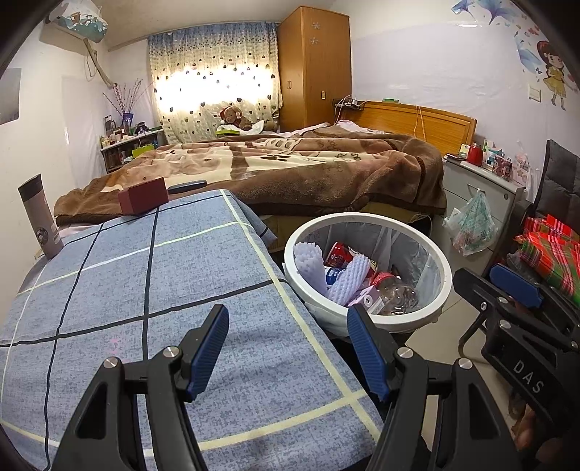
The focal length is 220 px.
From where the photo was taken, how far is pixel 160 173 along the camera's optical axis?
34.11 inches

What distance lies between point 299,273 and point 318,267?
0.02m

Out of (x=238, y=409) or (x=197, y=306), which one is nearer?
(x=238, y=409)

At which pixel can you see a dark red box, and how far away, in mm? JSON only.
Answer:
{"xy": [144, 196], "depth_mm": 422}

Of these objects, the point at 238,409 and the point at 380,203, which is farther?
the point at 380,203

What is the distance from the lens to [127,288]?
243 millimetres

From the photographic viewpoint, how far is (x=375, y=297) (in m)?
0.28

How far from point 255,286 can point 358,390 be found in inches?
6.16

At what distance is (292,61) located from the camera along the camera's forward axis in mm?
1707

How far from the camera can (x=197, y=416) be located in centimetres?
12.7

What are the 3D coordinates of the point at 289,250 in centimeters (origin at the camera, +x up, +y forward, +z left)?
(-0.1, 29.8, -0.3)

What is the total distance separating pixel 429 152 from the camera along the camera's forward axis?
0.84 metres

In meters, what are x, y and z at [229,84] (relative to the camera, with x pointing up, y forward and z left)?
(1.952, 2.039, 0.682)

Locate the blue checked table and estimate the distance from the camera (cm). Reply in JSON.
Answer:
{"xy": [120, 283], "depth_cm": 25.1}

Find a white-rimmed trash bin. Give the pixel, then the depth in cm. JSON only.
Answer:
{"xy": [444, 275], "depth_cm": 24.1}

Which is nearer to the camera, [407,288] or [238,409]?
[238,409]

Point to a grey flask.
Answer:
(40, 217)

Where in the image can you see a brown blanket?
(290, 167)

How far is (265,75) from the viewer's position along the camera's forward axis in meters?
2.06

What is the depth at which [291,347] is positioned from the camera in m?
0.18

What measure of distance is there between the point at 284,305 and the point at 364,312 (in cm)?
13.3
